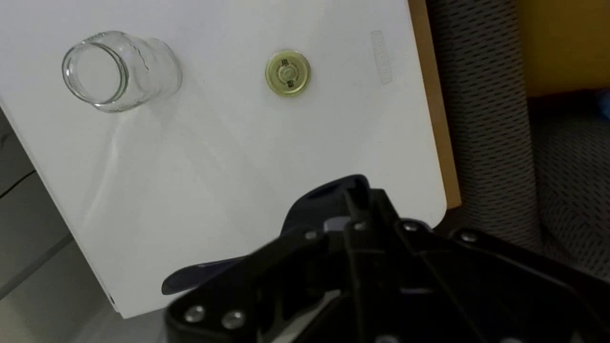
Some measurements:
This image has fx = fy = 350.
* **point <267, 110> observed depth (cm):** 54.1
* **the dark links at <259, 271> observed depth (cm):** 10.0
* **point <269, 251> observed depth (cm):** 11.0
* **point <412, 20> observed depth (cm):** 52.6
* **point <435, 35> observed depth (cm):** 59.7
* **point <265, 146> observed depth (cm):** 55.8
